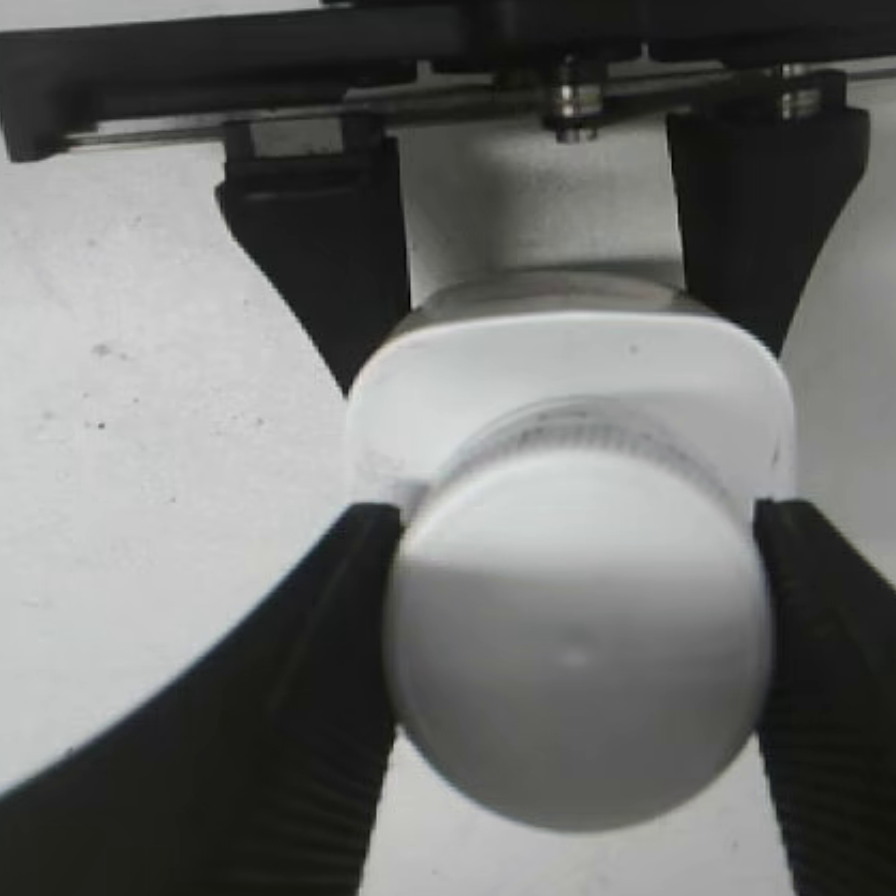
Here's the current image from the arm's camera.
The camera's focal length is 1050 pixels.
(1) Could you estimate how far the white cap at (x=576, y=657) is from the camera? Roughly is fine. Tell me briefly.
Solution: Relative to the camera, the white cap at (x=576, y=657) sits at a depth of 0.10 meters.
